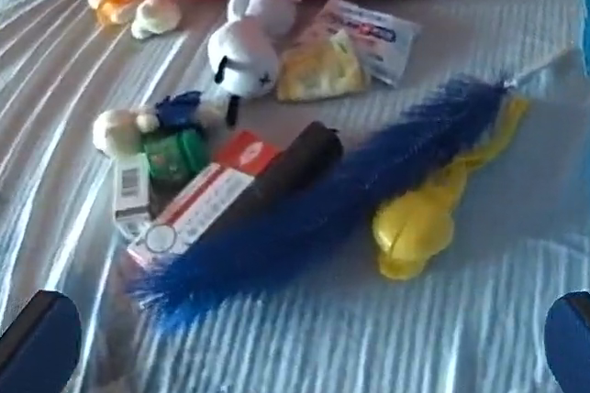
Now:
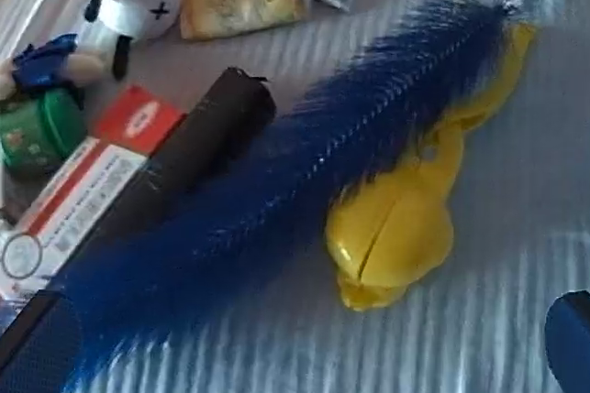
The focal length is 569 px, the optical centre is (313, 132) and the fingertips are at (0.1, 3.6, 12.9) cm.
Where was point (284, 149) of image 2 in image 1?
[345, 175]
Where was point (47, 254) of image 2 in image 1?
[180, 237]
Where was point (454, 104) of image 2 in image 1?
[462, 151]
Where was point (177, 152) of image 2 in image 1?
[275, 175]
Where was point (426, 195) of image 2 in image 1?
[437, 206]
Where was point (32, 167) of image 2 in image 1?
[169, 180]
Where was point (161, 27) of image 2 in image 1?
[263, 90]
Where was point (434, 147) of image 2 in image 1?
[446, 178]
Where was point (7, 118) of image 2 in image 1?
[152, 145]
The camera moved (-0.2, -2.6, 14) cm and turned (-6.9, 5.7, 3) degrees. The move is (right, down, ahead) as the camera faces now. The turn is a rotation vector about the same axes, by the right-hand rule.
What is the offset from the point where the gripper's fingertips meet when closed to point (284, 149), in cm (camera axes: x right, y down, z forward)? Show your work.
Match in image 1: (345, 175)
Lens distortion: small
With the camera's turn undone = (345, 175) rotated by (6.9, -5.7, -3) degrees = (289, 106)
Parallax in y = 106 − 149 = -43 px
Pixels from centre = 106 − 132 = -26 px
Depth = (focal length × move down − pixels from centre × move ahead) / parallax = (569 × (-2.6) − (-26) × 14) / (-43) = (-1479.4 − (-364)) / (-43) = -1115.4 / (-43) = 25.9 cm
Right of the camera = (x − centre x) × depth / focal length = (284 − 313) × 25.9 / 569 = -1.3 cm
Down from the camera = (y − centre y) × depth / focal length = (149 − 132) × 25.9 / 569 = 0.8 cm
From the fingertips = (right, down, depth) − fingertips = (-1.3, 0.8, 25.9) − (0.1, 3.6, 12.9) = (-1.4, -2.8, 13.0) cm
Would closing now pinch that exact spot? no
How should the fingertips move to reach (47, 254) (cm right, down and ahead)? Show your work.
Match in image 1: (180, 237)
Lens distortion: too large to triangulate
Estimated depth ≈ 25.5 cm
Right of the camera ≈ -13.2 cm
Down from the camera ≈ 6.1 cm
From the fingertips = (right, down, depth) − fingertips = (-13.2, 6.1, 25.5) − (0.1, 3.6, 12.9) = (-13.3, 2.5, 12.6) cm
Would closing now pinch that exact spot? no
